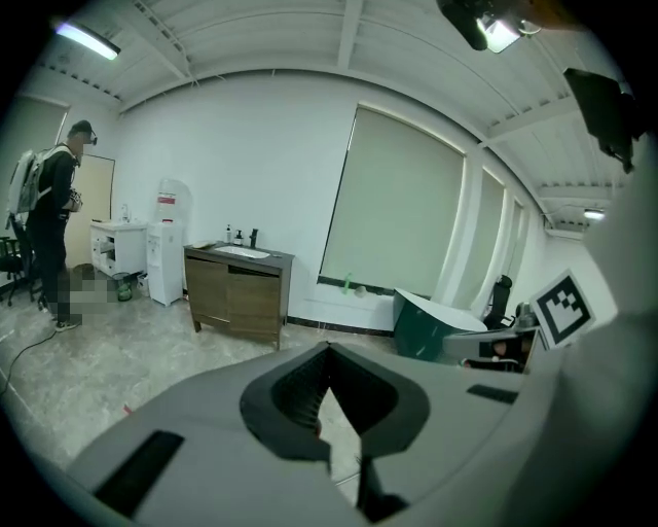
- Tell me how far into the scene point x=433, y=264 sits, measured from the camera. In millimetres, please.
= 1763
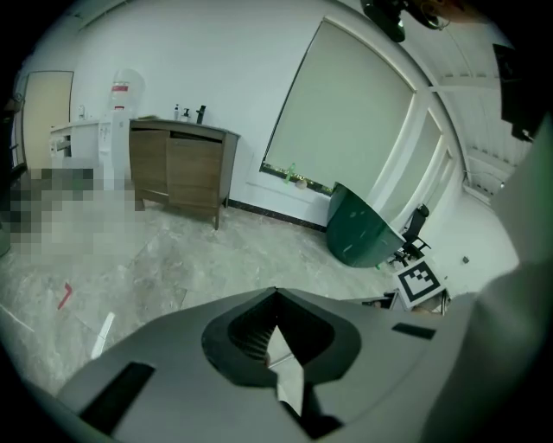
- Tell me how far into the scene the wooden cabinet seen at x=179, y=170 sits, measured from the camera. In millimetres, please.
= 729
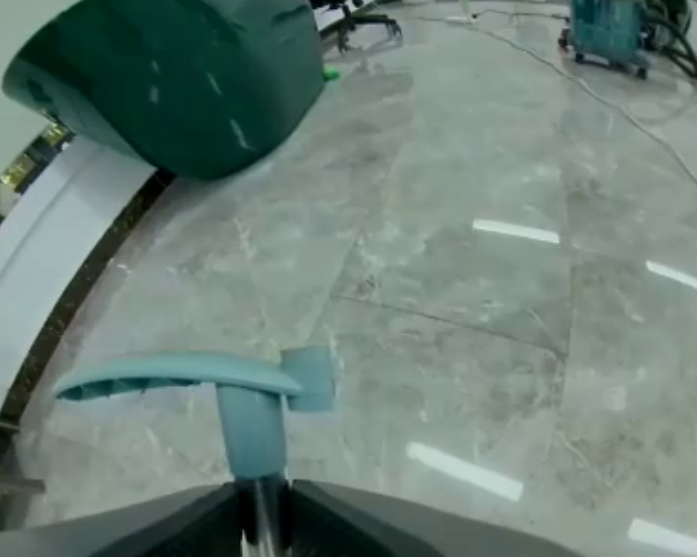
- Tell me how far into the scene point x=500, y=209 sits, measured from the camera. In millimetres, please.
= 609
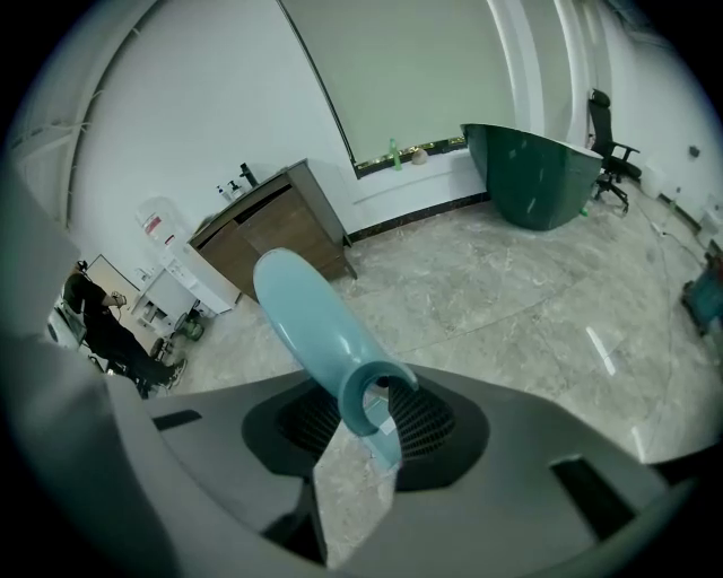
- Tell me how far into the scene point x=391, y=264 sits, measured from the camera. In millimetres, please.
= 1137
